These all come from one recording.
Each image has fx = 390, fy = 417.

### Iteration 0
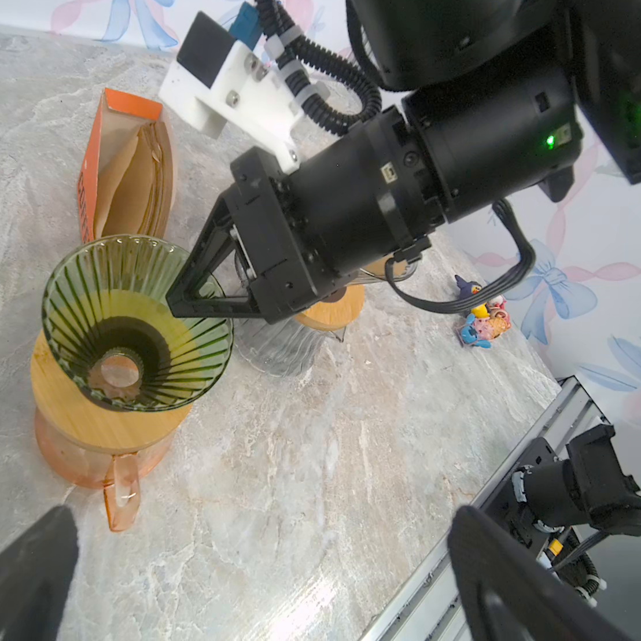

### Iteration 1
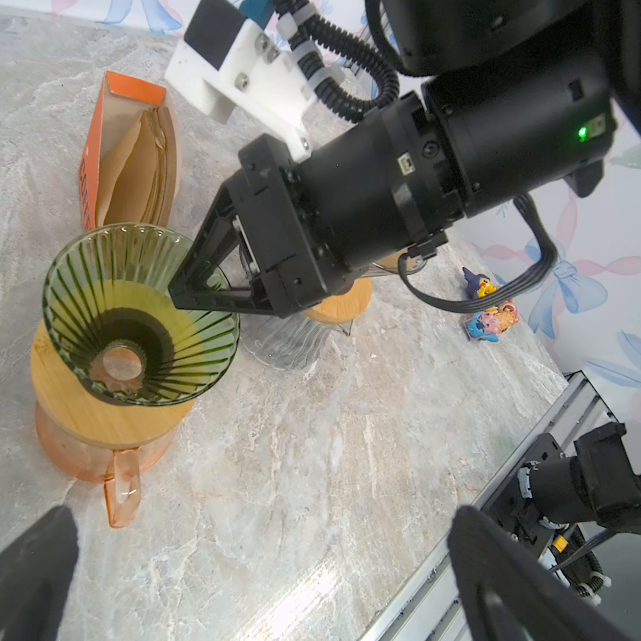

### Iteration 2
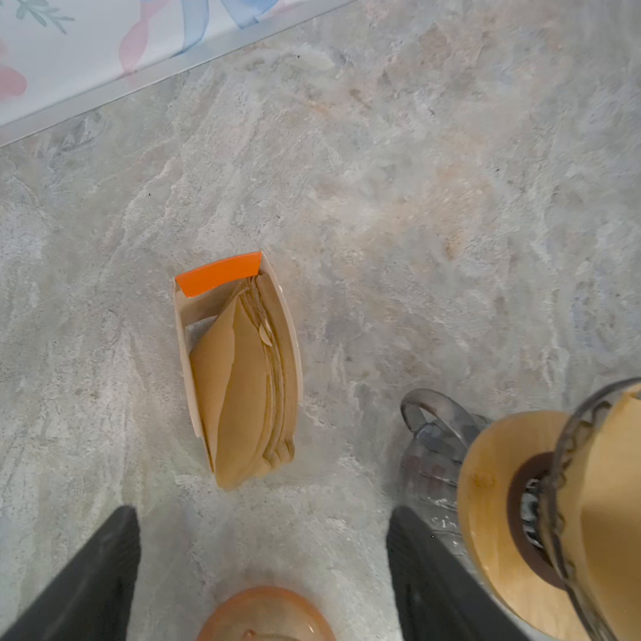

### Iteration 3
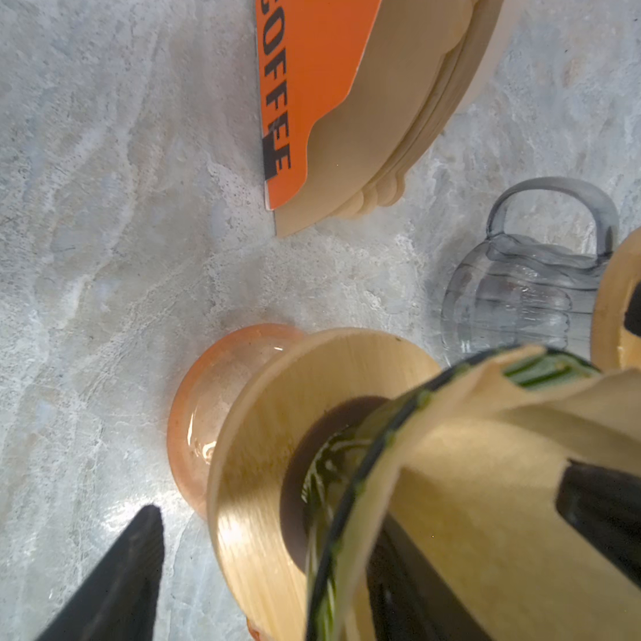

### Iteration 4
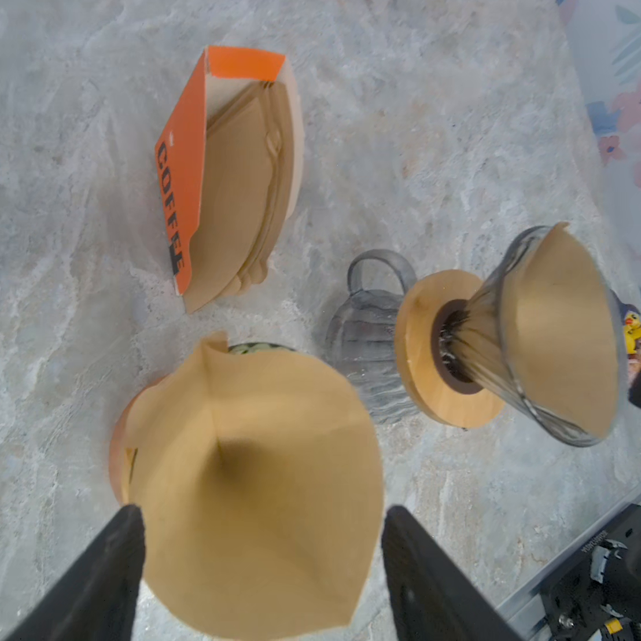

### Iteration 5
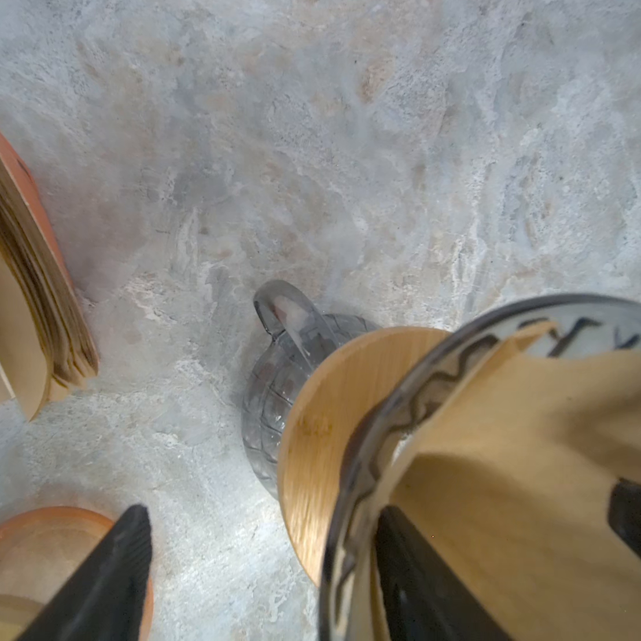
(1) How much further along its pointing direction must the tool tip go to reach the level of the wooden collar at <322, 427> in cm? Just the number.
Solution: 4.0
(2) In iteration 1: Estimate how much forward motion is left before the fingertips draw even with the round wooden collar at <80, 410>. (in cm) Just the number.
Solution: 10.5
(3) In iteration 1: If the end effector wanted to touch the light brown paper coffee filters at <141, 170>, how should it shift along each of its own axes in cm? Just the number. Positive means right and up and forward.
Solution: [-10.8, 3.1, 29.9]
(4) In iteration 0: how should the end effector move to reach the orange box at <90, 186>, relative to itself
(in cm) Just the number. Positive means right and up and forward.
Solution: [-15.9, 1.6, 30.6]
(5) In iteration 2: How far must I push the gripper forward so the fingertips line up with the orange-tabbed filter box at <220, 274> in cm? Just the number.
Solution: 15.0
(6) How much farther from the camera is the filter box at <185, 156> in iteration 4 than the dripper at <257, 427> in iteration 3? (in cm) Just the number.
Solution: 13.2
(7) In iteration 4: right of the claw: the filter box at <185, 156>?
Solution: No
